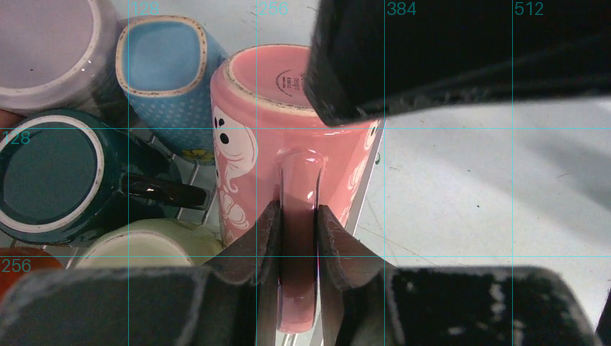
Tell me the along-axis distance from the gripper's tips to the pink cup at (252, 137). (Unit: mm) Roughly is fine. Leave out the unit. 14
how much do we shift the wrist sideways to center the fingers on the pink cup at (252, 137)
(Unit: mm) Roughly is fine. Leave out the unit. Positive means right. -21
